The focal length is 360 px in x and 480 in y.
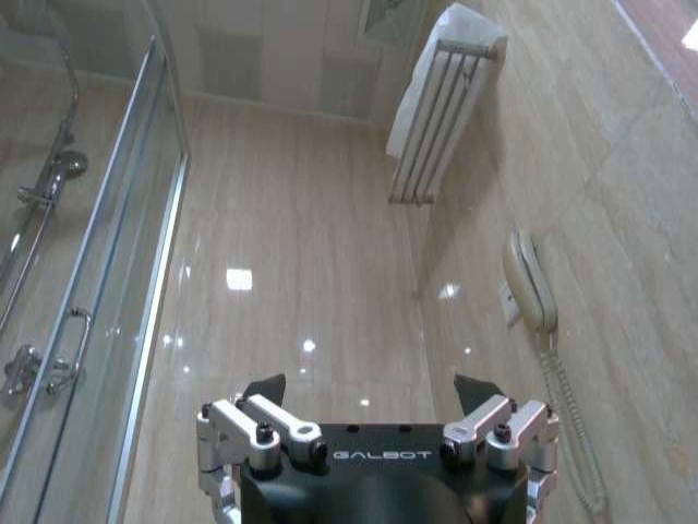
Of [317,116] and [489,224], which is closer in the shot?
[489,224]

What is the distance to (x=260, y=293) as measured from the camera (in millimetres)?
1508

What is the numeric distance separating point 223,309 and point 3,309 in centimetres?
72.5

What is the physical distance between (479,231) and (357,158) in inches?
37.62

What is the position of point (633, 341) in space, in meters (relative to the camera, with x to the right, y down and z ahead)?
(0.530, 0.106, 0.662)

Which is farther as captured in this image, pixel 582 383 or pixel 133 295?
pixel 133 295

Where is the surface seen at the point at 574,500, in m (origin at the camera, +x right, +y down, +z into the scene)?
(0.485, 0.384, 0.765)

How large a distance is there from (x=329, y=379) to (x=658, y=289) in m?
1.06

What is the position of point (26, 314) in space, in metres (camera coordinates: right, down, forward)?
(-1.160, 0.131, 1.251)

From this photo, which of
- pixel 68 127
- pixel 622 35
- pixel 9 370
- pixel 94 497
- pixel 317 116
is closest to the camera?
pixel 622 35

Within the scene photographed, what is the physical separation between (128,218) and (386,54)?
136.1 centimetres

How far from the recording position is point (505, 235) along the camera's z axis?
105.3 cm

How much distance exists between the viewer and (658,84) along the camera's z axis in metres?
0.64

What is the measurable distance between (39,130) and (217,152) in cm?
75.3

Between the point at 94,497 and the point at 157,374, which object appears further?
the point at 157,374

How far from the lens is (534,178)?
37.08 inches

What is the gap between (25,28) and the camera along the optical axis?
1380 mm

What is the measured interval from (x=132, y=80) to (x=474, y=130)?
167.4cm

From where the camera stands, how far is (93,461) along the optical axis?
934mm

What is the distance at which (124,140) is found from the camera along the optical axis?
1.10 m

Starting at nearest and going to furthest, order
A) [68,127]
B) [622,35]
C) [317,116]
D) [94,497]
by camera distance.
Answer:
[622,35] < [94,497] < [68,127] < [317,116]

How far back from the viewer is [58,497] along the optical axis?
30.45 inches

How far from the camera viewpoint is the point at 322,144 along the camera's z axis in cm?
196.4
